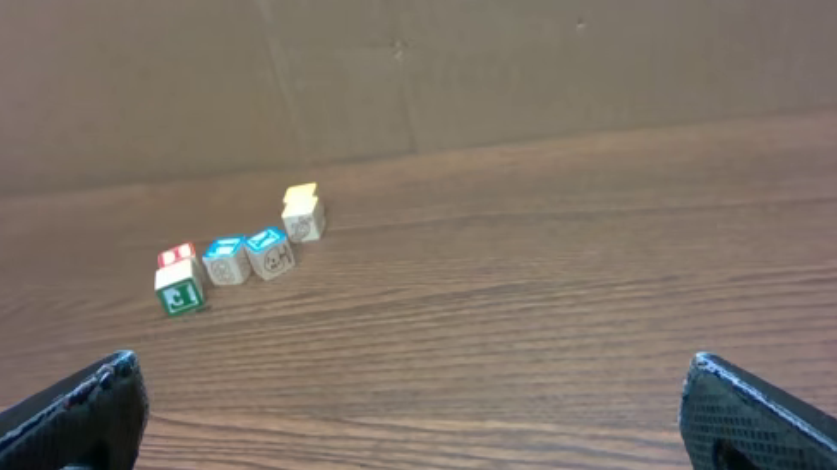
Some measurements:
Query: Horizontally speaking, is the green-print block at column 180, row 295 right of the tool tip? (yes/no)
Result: No
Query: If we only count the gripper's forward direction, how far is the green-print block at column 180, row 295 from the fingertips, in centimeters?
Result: 29.8cm
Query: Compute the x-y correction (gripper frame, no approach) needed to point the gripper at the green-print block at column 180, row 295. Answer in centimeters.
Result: Left by 18.9cm, then down by 20.2cm
